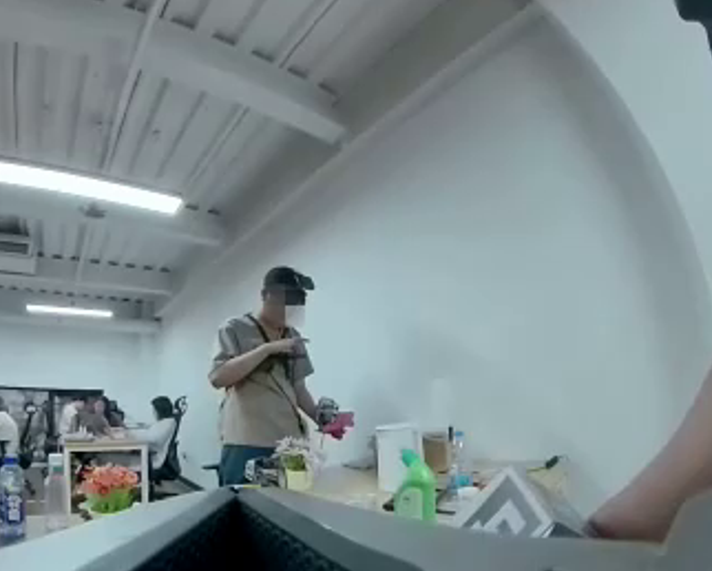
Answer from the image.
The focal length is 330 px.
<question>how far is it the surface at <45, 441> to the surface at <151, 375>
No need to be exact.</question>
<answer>Approx. 2.0 m.</answer>
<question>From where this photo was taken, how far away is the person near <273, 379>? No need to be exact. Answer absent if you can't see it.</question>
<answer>Approx. 1.4 m.</answer>
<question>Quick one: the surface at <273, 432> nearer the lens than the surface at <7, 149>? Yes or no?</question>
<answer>Yes.</answer>
